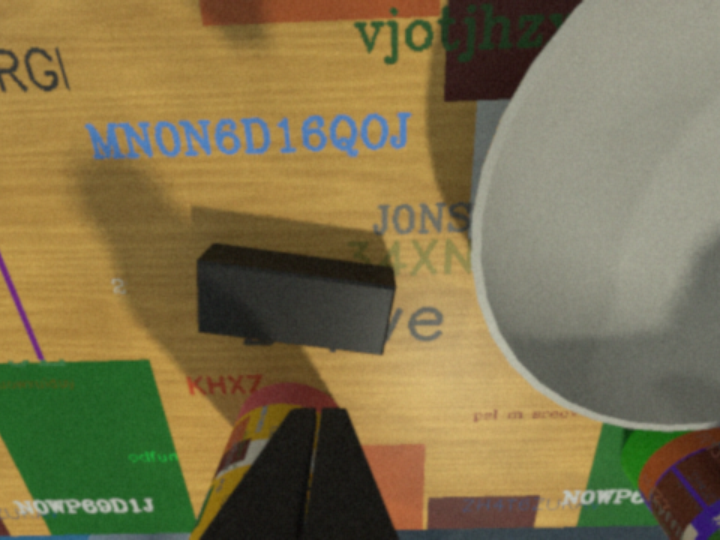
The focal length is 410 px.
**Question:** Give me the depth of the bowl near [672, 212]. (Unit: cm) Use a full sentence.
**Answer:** The camera sees the bowl near [672, 212] at a depth of 15.9 cm.

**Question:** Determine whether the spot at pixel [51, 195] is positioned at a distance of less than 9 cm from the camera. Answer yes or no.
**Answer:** no

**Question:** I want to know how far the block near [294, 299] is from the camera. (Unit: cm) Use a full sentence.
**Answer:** The z-distance from the camera to the block near [294, 299] is 15.7 cm.

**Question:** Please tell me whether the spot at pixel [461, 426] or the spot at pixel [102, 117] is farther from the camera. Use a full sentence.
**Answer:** Of the spot at pixel [461, 426] and the spot at pixel [102, 117], the one sitting further away is the spot at pixel [461, 426].

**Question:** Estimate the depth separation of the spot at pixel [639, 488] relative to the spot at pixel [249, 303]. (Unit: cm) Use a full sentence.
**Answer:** The spot at pixel [639, 488] is more remote from the camera than the spot at pixel [249, 303] by 4.4 cm.

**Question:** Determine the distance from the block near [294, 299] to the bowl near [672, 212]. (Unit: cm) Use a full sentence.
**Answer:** The distance separating the block near [294, 299] and the bowl near [672, 212] is roughly 15.1 cm.

